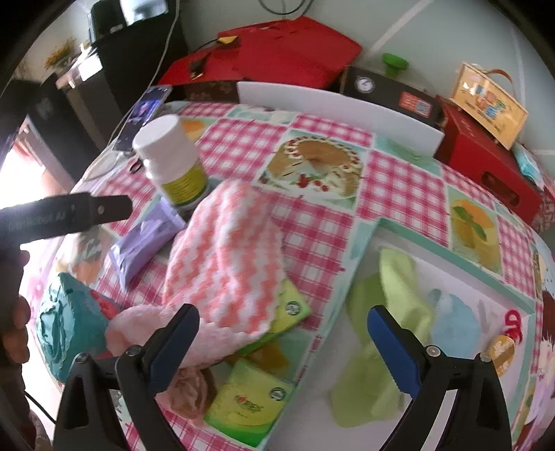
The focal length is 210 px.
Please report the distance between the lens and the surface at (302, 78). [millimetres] Roughly 292 millimetres.
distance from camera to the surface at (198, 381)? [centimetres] I'd estimate 13.4 centimetres.
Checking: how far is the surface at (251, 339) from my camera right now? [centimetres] Maybe 12.8 centimetres.
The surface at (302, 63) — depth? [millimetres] 267 millimetres or so.
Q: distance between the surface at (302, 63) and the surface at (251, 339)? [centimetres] Just about 40.2 centimetres.
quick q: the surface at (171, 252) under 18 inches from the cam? yes
